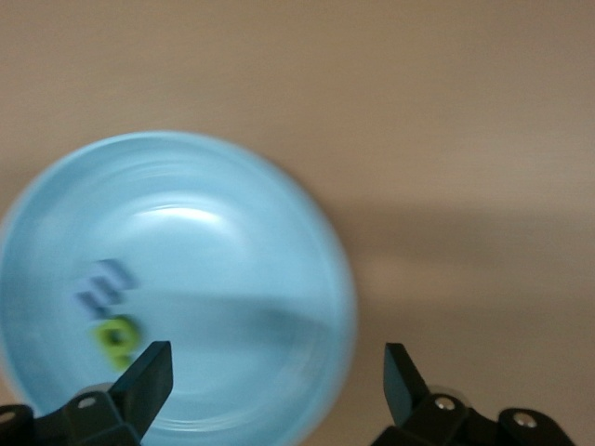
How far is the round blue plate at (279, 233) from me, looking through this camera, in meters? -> 0.21 meters
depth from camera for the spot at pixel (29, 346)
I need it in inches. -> 8 inches
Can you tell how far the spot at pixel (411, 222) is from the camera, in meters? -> 0.21 meters
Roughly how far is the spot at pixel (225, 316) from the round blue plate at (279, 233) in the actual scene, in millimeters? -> 61 millimeters
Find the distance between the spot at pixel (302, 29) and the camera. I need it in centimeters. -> 20 centimeters
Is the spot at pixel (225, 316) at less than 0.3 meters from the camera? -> yep
